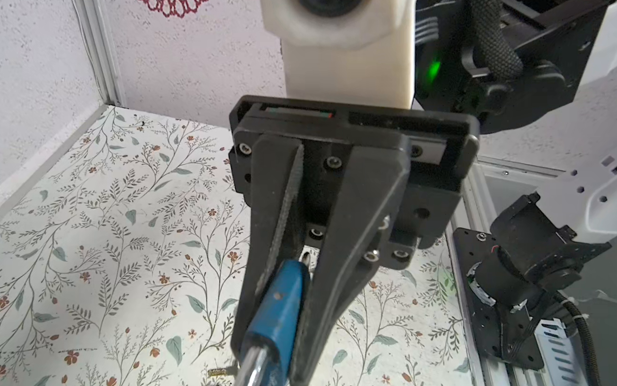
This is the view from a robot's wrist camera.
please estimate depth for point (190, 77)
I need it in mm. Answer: about 687 millimeters
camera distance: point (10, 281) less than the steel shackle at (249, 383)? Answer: no
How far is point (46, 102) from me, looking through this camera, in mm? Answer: about 535 millimeters
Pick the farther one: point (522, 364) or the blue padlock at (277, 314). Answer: point (522, 364)
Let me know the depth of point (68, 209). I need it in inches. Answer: about 17.8 inches
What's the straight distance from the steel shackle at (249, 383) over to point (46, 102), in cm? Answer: about 70.2 centimeters
